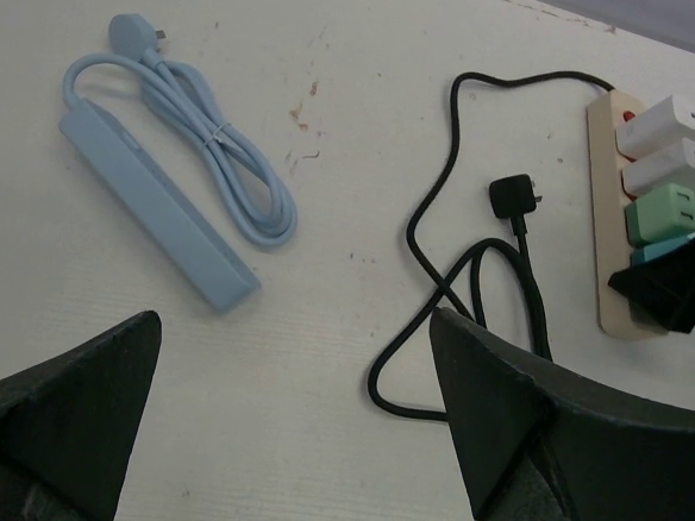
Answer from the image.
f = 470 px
Q1. Which direction would be a mistaken instruction for sliding from the light blue power strip near 177,93 over to the white plug near 667,123 in this image, left or right?
A1. left

Q2. To keep a napkin apart from the green plug near 662,217, which side of the photo, left or right, should it be placed on?
A2. left

Q3. If this photo were rotated 90 degrees counterclockwise, would the white plug near 667,123 be below or above the light blue power strip near 177,93?
A3. above

Q4. Seen from the camera, would moving leftward make the gripper's sideways miss of the green plug near 662,217 worse?
A4. yes

